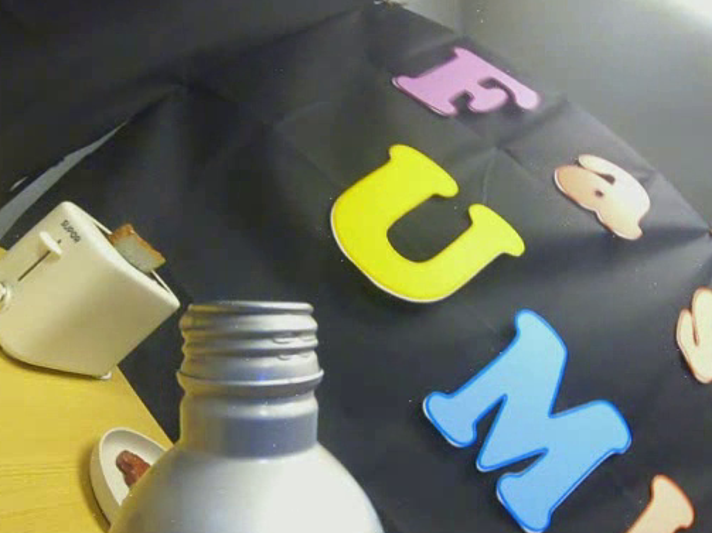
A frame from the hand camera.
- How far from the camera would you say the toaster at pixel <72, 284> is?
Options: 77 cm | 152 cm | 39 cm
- 39 cm
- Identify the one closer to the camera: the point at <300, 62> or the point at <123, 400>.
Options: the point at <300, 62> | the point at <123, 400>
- the point at <123, 400>
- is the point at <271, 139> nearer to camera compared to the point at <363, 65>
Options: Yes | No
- Yes
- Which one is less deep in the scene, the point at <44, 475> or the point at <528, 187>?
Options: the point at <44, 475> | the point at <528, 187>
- the point at <44, 475>
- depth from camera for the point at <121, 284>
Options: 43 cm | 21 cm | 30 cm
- 43 cm
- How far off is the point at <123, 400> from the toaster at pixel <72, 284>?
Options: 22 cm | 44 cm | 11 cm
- 22 cm
